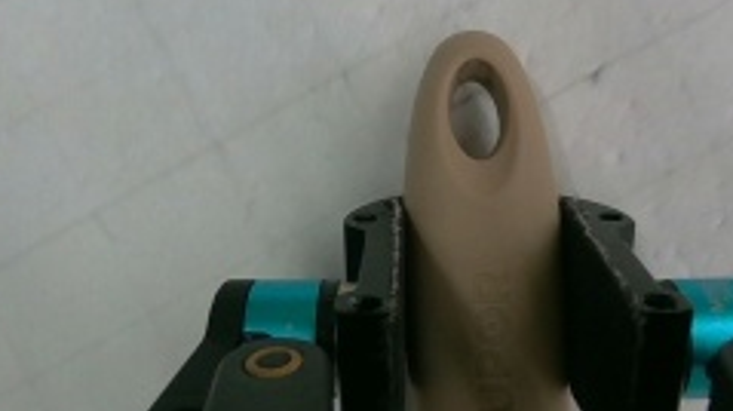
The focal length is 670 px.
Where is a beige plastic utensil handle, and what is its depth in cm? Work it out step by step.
Position in the image: (486, 323)
Edge pixels: (417, 318), (555, 312)
Span in pixels = sqrt((555 - 417)**2 + (318 - 312)**2) = 138 px
Real span ~ 1.7 cm
Distance = focal length * real span / span in pixels = 670 * 1.7 / 138 = 8.3 cm
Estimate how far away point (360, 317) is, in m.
0.07
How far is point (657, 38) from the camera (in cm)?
10.7
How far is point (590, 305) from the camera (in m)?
0.08
